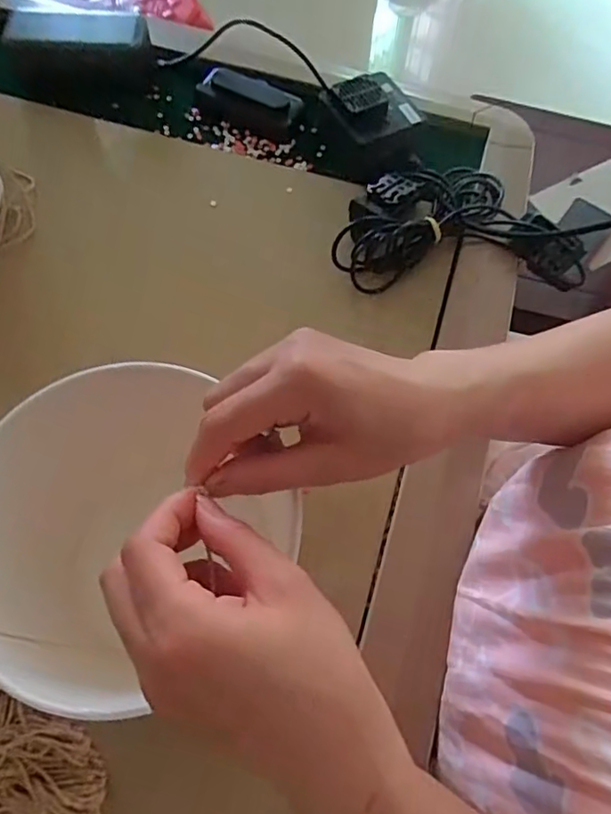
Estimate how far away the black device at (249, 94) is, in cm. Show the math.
Edges: (197, 84), (297, 119)
Physical span: about 10.3 cm
Span in the image = sqrt((297 - 197)^2 + (119 - 84)^2) = 106 px
Focal length: about 570 px
Distance from the camera = focal length * physical span / span in the image = 570 * 10.3 / 106 = 55.4 cm
